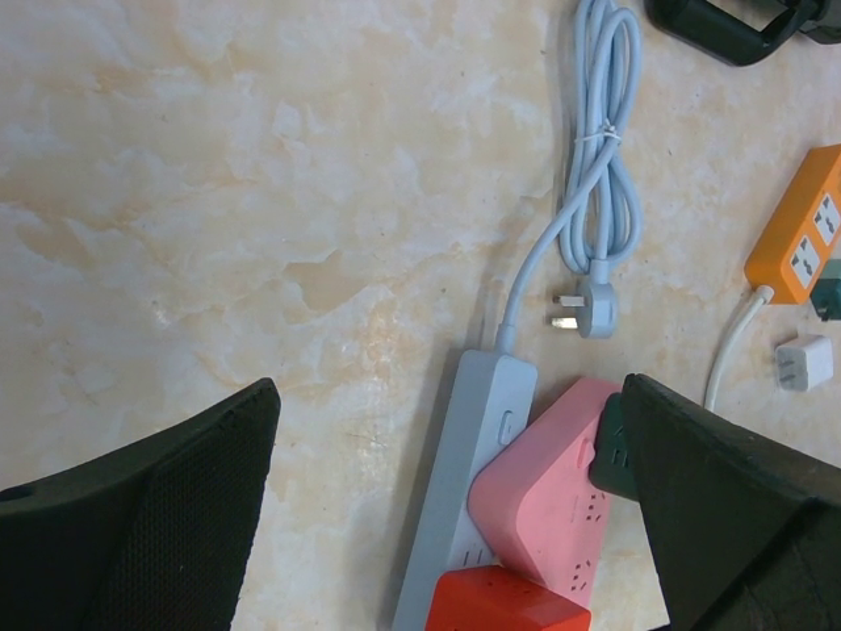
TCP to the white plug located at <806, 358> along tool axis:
0.20 m
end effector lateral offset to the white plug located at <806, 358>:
Right: 0.30 m
